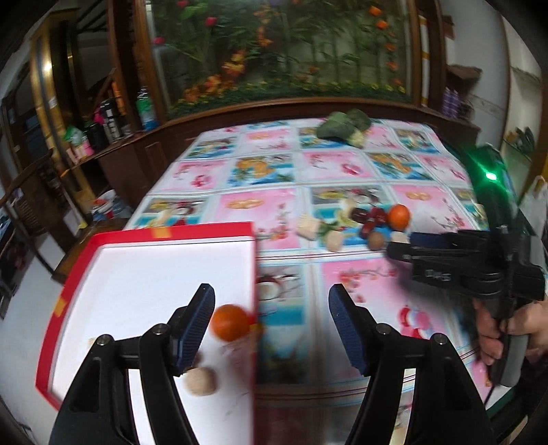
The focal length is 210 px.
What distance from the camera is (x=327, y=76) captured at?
1.041 meters

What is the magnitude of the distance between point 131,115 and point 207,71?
0.626 metres

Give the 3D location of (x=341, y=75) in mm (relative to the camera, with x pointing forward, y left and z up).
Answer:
(1032, -449, 1005)

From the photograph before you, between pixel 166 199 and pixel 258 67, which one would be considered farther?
pixel 258 67

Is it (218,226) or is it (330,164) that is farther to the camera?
(330,164)

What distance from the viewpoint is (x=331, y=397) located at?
0.122 meters

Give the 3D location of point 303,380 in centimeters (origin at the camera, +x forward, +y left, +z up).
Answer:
(13.7, -2.5, -11.9)

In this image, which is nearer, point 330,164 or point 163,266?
point 163,266

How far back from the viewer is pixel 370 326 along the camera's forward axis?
7.4cm

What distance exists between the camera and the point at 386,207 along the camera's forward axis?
0.276m

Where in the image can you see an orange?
(230,322)

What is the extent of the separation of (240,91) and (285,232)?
4.110ft

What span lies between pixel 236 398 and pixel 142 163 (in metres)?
1.519

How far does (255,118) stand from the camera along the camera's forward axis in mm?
1165

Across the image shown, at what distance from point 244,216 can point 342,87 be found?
1.284m

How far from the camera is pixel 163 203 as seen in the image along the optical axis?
34.2cm

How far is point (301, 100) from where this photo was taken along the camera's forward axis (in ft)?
3.536

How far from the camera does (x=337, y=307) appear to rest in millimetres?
99
